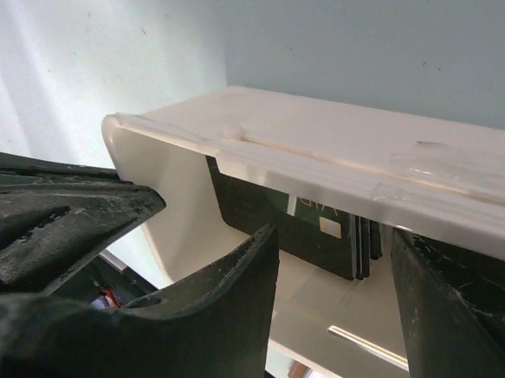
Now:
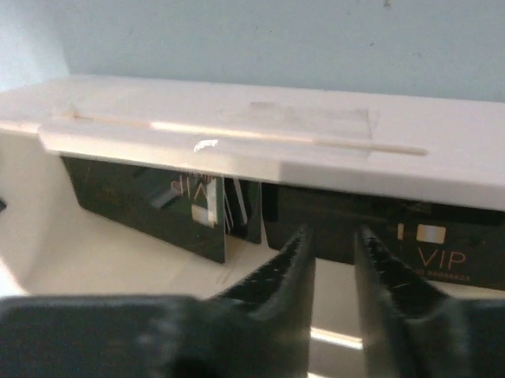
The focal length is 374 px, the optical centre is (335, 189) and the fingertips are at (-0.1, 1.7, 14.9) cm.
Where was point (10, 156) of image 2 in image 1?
[173, 161]
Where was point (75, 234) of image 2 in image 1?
[212, 232]
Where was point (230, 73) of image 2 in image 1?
[384, 101]
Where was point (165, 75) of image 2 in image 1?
[316, 94]
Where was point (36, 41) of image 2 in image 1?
[203, 49]
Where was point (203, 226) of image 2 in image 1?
[331, 236]
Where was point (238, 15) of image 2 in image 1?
[407, 47]
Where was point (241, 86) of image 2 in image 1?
[393, 117]
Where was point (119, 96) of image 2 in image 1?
[279, 117]
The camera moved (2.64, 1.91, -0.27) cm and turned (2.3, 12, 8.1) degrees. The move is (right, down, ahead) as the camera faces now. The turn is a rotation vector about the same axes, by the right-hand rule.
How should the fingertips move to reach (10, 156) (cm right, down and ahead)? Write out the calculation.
Same point in image 1: (173, 161)
Lens distortion: small
Without the rotation = (173, 161) rotated by (-2.3, -12, -8.1) degrees = (68, 205)
Disparity in x = 68 - 10 = 58 px
Pixels from centre = 68 - 335 = -267 px
Depth = (focal length · move right - pixels from centre · move ahead) / disparity = (374 · 2.64 - (-267) · (-0.27)) / 58 = (987.36 - 72.09) / 58 = 915.27 / 58 = 15.8 cm
Right of the camera ≈ -13.9 cm
Down from the camera ≈ -1.4 cm
From the fingertips = (right, down, depth) - fingertips = (-13.9, -1.4, 15.8) - (-0.1, 1.7, 14.9) = (-13.8, -3.1, 0.9) cm
Between the fingers? no
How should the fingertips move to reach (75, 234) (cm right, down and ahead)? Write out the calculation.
Same point in image 1: (212, 232)
Lens distortion: small
Without the rotation = (212, 232) rotated by (-2.3, -12, -8.1) degrees = (126, 277)
Disparity in x = 126 - 75 = 51 px
Pixels from centre = 126 - 335 = -209 px
Depth = (focal length · move right - pixels from centre · move ahead) / disparity = (374 · 2.64 - (-209) · (-0.27)) / 51 = (987.36 - 56.43) / 51 = 930.93 / 51 = 18.3 cm
Right of the camera ≈ -12.9 cm
Down from the camera ≈ 2.3 cm
From the fingertips = (right, down, depth) - fingertips = (-12.9, 2.3, 18.3) - (-0.1, 1.7, 14.9) = (-12.8, 0.6, 3.4) cm
Between the fingers? no
